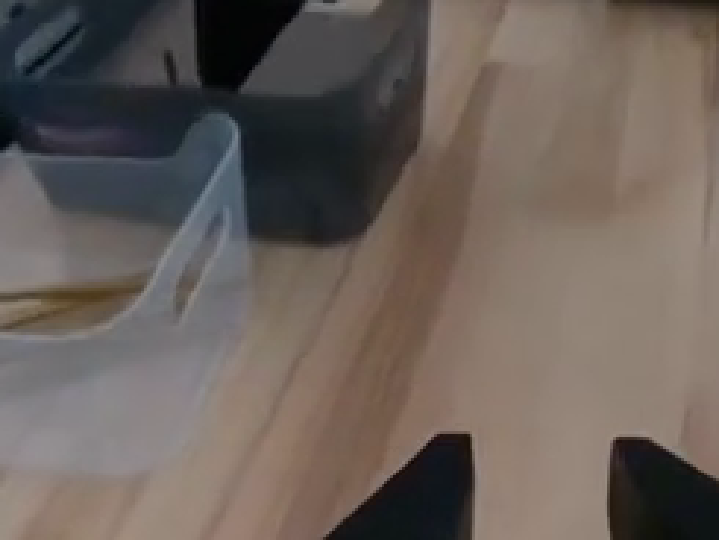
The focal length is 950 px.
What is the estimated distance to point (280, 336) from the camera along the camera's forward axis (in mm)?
420

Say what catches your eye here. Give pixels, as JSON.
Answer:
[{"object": "clear bin", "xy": [112, 362]}]

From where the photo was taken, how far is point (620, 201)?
1.531ft

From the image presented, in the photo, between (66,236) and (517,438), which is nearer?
(517,438)

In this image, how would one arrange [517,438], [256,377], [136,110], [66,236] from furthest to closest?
1. [66,236]
2. [136,110]
3. [256,377]
4. [517,438]

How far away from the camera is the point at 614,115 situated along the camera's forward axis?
1.732ft

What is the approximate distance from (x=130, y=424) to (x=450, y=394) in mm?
127

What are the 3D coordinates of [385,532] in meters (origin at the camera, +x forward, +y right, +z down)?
(0.078, 0.002, 0.022)

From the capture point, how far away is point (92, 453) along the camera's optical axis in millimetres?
379

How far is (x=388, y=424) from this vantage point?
1.223ft

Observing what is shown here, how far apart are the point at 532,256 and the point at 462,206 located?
2.05 inches

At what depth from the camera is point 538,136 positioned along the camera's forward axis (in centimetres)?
52.0

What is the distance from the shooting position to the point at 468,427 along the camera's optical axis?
0.366 meters

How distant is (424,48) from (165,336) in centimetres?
24.0

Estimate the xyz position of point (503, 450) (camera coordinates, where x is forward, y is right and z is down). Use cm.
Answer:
(35.5, 5.5, 6.9)

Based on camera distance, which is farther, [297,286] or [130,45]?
[130,45]

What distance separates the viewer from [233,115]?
420 mm

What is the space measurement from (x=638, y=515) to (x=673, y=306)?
0.335 m
